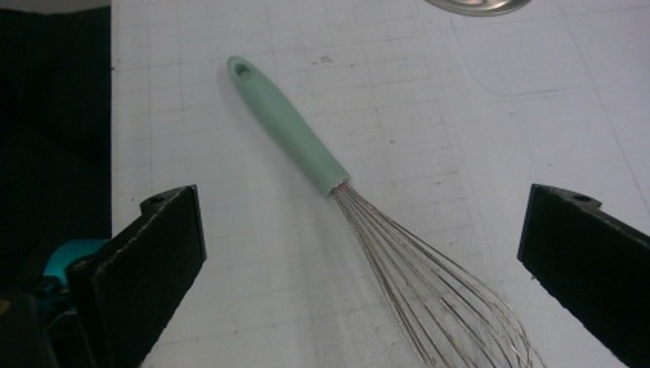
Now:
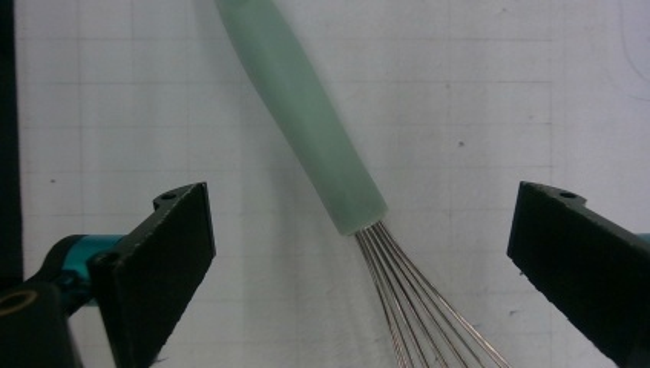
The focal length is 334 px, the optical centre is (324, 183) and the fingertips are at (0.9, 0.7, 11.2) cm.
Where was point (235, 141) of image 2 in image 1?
[249, 159]
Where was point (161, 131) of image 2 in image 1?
[201, 159]
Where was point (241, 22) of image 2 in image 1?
[250, 87]
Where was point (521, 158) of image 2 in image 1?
[431, 145]
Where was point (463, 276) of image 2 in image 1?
[412, 223]
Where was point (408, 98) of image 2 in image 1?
[354, 120]
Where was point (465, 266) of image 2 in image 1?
[412, 216]
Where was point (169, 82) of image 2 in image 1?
[204, 130]
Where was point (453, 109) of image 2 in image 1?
[382, 122]
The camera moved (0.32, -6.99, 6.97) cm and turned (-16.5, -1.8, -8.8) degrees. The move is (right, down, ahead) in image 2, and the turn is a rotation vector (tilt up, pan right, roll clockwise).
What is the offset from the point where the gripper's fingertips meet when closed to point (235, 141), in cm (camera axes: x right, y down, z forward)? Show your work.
In image 1: (249, 159)
Lens distortion: small
Without the rotation = (249, 159) rotated by (16.5, 1.8, 8.8) degrees = (268, 47)
Disparity in y = 47 − 141 = -94 px
Pixels from centre = 47 − 183 = -136 px
Depth = (focal length × move down − pixels from centre × move ahead) / disparity = (334 × (-6.99) − (-136) × 6.97) / (-94) = (-2334.66 − (-947.92)) / (-94) = -1386.74 / (-94) = 14.8 cm
Right of the camera = (x − centre x) × depth / focal length = (235 − 324) × 14.8 / 334 = -3.9 cm
Down from the camera = (y − centre y) × depth / focal length = (141 − 183) × 14.8 / 334 = -1.9 cm
From the fingertips = (right, down, depth) − fingertips = (-3.9, -1.9, 14.8) − (0.9, 0.7, 11.2) = (-4.8, -2.6, 3.6) cm
Between the fingers? no
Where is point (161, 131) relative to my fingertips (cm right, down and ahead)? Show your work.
In image 1: (201, 159)
Lens distortion: small
Without the rotation = (201, 159) rotated by (16.5, 1.8, 8.8) degrees = (217, 39)
Disparity in y = 39 − 131 = -92 px
Pixels from centre = 39 − 183 = -144 px
Depth = (focal length × move down − pixels from centre × move ahead) / disparity = (334 × (-6.99) − (-144) × 6.97) / (-92) = (-2334.66 − (-1003.68)) / (-92) = -1330.98 / (-92) = 14.5 cm
Right of the camera = (x − centre x) × depth / focal length = (161 − 324) × 14.5 / 334 = -7.1 cm
Down from the camera = (y − centre y) × depth / focal length = (131 − 183) × 14.5 / 334 = -2.3 cm
From the fingertips = (right, down, depth) − fingertips = (-7.1, -2.3, 14.5) − (0.9, 0.7, 11.2) = (-8.0, -3.0, 3.3) cm
Between the fingers? no
